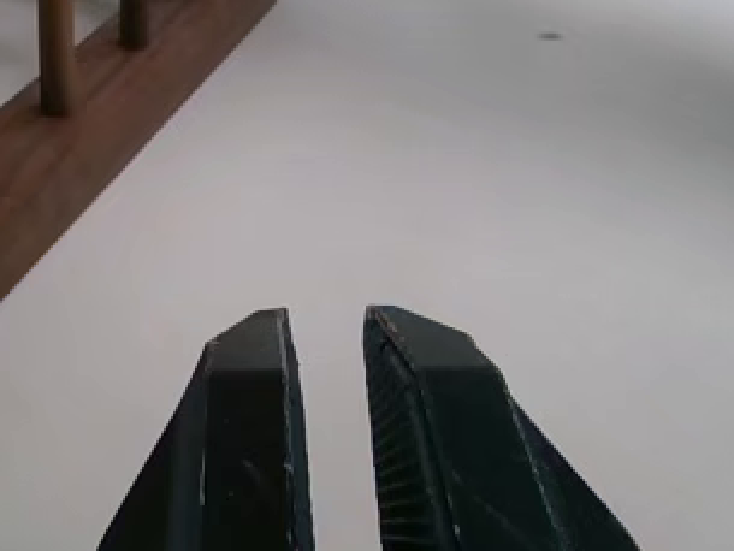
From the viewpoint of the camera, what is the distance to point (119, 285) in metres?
0.20

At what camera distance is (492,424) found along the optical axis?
78 mm

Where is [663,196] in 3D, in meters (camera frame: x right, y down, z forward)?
(0.075, -0.021, 0.257)

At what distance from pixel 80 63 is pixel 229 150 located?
43mm

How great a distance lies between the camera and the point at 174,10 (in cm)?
26.0

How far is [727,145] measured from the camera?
28.3 cm

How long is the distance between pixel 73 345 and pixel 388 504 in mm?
112

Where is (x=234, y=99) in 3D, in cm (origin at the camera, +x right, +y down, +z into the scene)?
(-3.7, -4.8, 25.9)

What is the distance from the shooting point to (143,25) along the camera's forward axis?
23.7cm

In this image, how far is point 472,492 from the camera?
71mm

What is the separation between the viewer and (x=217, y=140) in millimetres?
242

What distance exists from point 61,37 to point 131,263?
53mm

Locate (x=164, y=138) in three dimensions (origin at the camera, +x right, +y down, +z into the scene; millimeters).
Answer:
(-52, -35, 240)

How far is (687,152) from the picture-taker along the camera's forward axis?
0.903ft

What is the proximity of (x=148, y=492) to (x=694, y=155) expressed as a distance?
234mm

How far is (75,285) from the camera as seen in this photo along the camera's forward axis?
7.64 inches
